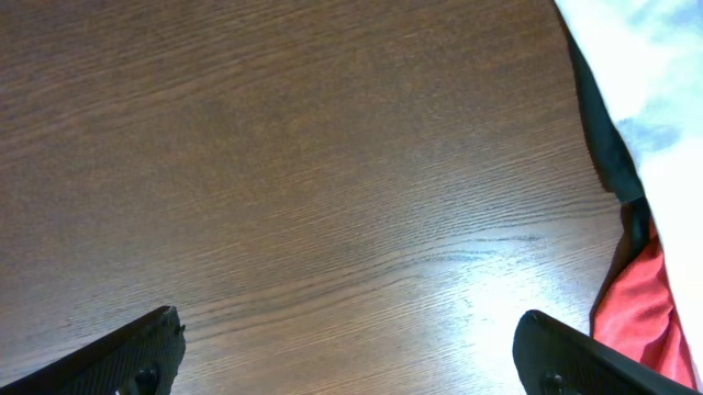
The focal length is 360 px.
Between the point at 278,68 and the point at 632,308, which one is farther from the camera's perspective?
the point at 632,308

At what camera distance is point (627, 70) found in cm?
23.2

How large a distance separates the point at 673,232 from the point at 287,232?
0.285 metres

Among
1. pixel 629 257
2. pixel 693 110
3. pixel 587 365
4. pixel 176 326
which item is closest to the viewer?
pixel 587 365

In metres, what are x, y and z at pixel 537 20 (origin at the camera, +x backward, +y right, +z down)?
(-0.240, 0.129, -0.120)

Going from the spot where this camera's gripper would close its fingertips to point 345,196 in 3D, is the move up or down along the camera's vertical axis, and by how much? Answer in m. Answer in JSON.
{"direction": "up", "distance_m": 0.034}

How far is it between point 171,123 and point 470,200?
0.217 metres

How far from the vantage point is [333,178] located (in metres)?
0.253

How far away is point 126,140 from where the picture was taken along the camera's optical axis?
0.780 ft

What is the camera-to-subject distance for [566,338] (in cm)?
7.5

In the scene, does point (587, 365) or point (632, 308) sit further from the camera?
point (632, 308)

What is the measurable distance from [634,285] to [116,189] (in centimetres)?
39.9

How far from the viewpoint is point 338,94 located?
241 mm

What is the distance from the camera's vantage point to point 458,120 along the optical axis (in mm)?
251

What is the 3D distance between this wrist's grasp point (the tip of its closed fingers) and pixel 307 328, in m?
0.198

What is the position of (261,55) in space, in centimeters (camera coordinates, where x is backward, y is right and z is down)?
(-23.2, -5.6, -9.2)

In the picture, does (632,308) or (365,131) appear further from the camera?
(632,308)

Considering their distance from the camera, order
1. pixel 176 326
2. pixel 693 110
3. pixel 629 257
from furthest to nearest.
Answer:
pixel 629 257 → pixel 693 110 → pixel 176 326

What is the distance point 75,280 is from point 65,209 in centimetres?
5.3

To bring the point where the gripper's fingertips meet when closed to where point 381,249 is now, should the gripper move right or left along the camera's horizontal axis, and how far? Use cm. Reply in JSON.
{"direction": "right", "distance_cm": 2.5}

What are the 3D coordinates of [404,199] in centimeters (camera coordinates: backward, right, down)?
(-26.0, 4.1, 0.2)

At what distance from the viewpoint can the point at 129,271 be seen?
0.844 ft

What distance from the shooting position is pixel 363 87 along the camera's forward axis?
0.241m

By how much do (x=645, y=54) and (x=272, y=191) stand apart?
259 millimetres

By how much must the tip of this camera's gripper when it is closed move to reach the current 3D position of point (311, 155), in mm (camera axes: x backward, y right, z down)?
(-154, -25, -63)

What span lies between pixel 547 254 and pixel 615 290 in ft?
0.217

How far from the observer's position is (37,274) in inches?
9.97
